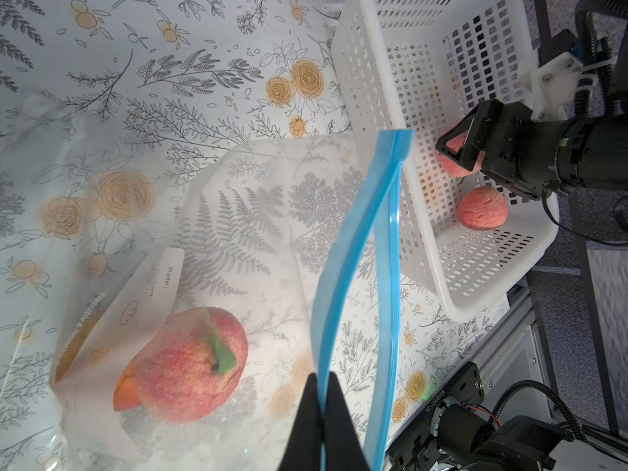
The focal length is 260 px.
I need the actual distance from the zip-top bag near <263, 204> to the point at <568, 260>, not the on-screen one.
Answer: Approx. 52.9 cm
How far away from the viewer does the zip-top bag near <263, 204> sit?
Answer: Approx. 26.7 cm
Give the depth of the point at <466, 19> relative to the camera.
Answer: Approx. 35.2 cm
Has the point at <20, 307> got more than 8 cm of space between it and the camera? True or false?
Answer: True
